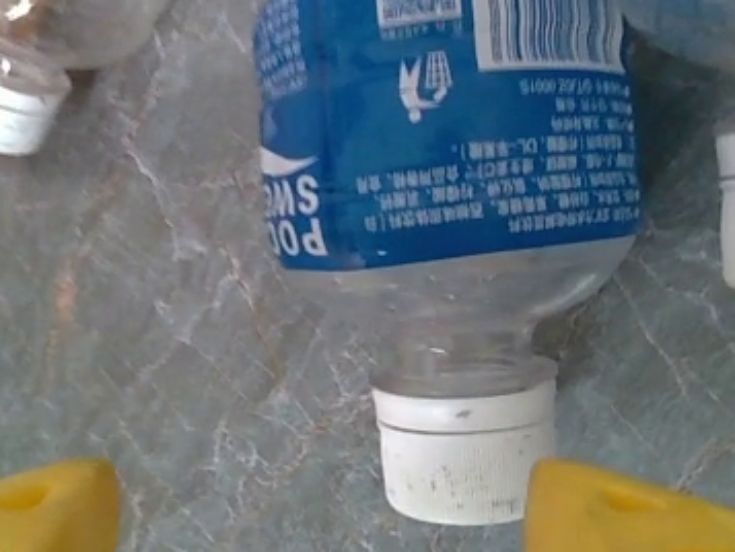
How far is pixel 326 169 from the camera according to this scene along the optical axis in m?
0.117

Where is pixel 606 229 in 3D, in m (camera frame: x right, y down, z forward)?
(0.035, -0.007, 0.119)

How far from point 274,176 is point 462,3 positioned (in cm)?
4.0

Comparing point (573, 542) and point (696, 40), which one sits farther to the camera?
point (696, 40)

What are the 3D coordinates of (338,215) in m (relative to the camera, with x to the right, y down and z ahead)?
(-0.004, -0.009, 0.117)

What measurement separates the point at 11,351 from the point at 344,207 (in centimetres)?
22.4

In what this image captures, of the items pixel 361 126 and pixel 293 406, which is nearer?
pixel 361 126

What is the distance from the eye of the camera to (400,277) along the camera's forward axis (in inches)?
4.59

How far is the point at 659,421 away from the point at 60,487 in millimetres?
113

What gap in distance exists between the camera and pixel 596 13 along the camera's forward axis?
11.7cm

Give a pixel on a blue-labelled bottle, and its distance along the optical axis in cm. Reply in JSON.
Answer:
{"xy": [447, 120], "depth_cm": 11.1}

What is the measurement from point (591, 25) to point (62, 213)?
207 mm

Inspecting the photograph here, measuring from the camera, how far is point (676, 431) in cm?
15.4

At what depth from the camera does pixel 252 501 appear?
223 millimetres

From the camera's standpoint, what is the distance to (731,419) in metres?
0.148

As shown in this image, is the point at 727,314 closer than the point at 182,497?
Yes

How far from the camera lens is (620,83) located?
122mm

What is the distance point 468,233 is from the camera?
113 mm
